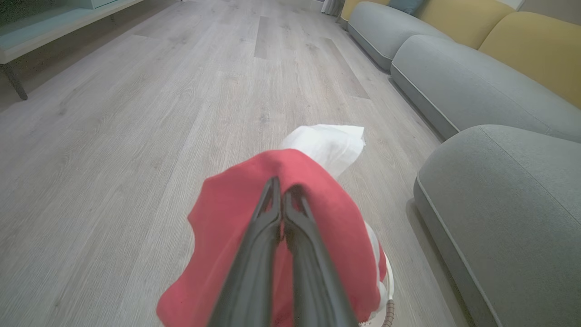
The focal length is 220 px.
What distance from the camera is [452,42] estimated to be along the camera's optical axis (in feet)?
4.51

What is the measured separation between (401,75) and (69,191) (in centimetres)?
181.7

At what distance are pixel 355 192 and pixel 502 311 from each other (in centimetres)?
44.6

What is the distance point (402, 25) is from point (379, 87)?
1.858 feet

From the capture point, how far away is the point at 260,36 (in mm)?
1828

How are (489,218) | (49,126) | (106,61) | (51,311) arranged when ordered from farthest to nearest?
(106,61) → (49,126) → (489,218) → (51,311)

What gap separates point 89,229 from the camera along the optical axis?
50.2 cm

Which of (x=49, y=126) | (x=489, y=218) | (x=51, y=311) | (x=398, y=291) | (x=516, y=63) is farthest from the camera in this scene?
(x=516, y=63)

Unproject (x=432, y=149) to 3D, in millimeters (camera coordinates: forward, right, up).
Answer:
(1084, 721, 32)

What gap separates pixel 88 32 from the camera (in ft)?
4.03

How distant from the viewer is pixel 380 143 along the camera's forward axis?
3.361 ft

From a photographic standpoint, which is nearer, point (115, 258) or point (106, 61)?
point (115, 258)

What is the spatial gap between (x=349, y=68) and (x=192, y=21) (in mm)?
1303

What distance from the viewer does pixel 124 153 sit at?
2.227ft

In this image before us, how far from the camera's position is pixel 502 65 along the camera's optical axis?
1.14 meters

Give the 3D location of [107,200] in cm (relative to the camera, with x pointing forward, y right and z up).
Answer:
(56.4, -47.1, -11.5)

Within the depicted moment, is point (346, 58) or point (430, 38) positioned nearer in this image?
point (430, 38)

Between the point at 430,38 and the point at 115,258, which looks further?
the point at 430,38

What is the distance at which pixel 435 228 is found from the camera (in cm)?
60.7

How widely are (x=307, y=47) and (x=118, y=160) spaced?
1.69 m

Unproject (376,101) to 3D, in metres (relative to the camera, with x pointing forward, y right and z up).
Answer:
(1.378, 0.557, 0.346)

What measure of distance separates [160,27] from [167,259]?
1.63 metres

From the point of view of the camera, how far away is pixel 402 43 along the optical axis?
1624mm
